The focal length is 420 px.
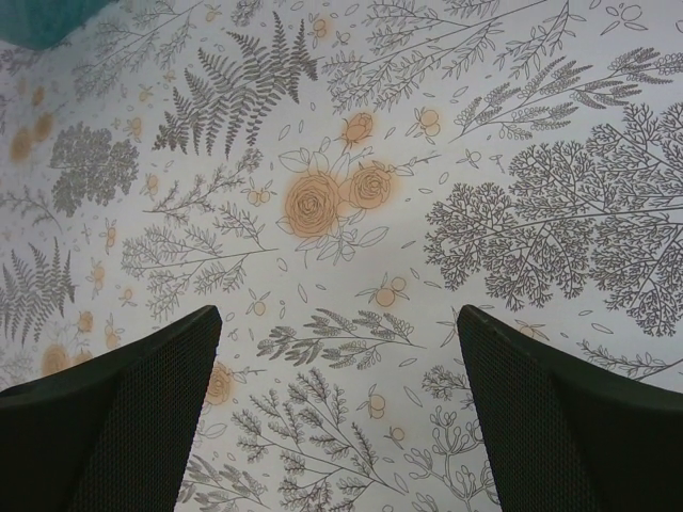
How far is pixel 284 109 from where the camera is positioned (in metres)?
0.288

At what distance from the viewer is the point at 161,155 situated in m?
0.337

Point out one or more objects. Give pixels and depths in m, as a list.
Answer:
- floral table cover [342,203]: 0.261 m

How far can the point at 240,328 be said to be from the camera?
0.938ft

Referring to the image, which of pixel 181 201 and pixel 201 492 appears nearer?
pixel 201 492

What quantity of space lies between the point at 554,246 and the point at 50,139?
1.500 ft

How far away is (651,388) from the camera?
7.7cm

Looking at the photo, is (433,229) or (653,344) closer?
(653,344)

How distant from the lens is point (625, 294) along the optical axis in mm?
191

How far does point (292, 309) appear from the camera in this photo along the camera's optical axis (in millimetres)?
269

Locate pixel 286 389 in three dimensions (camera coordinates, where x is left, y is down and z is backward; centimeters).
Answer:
(3.5, 8.2, -26.5)

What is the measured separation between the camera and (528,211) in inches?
8.39

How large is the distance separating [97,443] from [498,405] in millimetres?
93

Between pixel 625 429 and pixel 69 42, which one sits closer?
pixel 625 429

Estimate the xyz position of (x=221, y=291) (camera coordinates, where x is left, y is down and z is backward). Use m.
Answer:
(0.085, 0.022, -0.296)

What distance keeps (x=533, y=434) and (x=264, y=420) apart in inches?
8.36

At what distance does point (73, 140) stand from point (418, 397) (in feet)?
1.277

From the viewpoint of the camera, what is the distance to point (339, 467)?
24.4 centimetres
